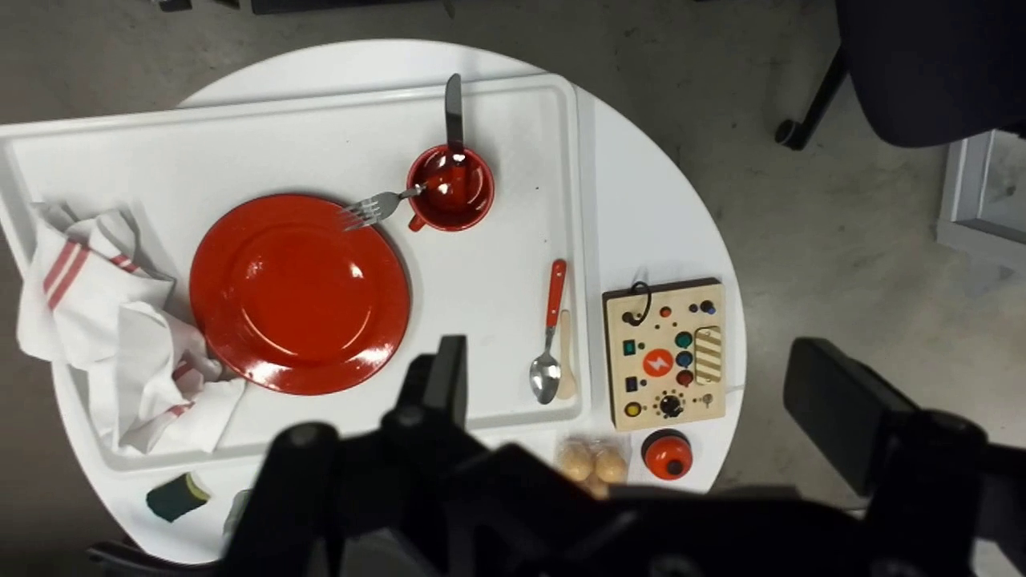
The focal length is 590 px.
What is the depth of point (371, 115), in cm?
65.1
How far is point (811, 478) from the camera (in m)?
1.767
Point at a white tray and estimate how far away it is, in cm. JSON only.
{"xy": [497, 264], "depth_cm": 72.2}
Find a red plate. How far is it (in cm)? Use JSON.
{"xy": [296, 296], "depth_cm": 71.6}
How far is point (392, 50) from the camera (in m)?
0.634
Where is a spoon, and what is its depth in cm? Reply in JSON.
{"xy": [545, 377], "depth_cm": 75.8}
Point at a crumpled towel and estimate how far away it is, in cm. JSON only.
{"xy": [151, 392], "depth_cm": 66.4}
